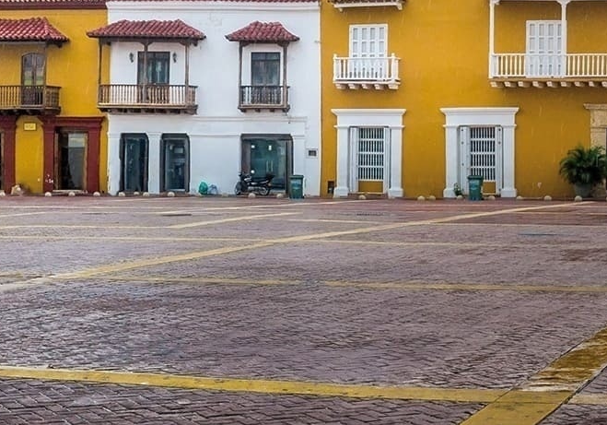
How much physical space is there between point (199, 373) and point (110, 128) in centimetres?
3537

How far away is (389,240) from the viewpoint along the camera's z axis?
22409mm

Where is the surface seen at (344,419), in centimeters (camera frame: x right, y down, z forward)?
(24, 121, 851)

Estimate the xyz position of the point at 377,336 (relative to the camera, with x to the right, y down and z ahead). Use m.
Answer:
(0.60, 1.00, 11.71)

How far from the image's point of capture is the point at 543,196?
40535 mm

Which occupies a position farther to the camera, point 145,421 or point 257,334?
point 257,334

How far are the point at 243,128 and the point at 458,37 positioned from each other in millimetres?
7349

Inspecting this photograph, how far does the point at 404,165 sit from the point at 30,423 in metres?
33.2

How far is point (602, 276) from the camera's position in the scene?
54.0 ft

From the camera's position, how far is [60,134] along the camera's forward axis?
45.7 m

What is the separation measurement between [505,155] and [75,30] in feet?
47.0

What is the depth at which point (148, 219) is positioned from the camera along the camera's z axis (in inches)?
1130

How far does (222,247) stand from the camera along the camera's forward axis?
2091cm

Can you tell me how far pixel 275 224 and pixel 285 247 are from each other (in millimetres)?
5821

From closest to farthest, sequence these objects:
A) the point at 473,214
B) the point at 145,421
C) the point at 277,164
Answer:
the point at 145,421 < the point at 473,214 < the point at 277,164

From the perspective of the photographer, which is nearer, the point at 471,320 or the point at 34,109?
the point at 471,320

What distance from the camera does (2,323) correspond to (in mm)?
12785

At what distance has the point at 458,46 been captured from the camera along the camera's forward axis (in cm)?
4056

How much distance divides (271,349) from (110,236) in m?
12.9

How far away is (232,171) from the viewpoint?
144 feet

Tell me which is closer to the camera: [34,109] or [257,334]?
[257,334]

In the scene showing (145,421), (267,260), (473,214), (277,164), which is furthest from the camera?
(277,164)

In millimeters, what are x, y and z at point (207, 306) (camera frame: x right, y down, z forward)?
(-896, 878, 13734)
